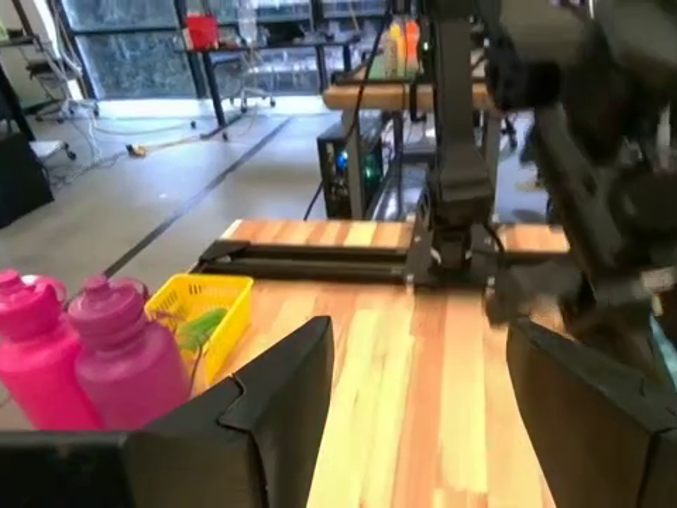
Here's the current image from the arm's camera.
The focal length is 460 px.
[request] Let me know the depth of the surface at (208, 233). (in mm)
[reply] About 2846 mm from the camera.
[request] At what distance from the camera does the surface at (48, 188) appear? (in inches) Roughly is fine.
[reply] About 139 in from the camera.
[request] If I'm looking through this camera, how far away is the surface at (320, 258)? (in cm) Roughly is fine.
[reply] I'd say 71 cm.
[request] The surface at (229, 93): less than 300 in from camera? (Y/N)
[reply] Y
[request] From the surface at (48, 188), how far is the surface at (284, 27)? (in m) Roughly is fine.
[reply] Around 2.36 m.
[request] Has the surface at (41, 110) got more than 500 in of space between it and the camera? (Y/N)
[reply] N
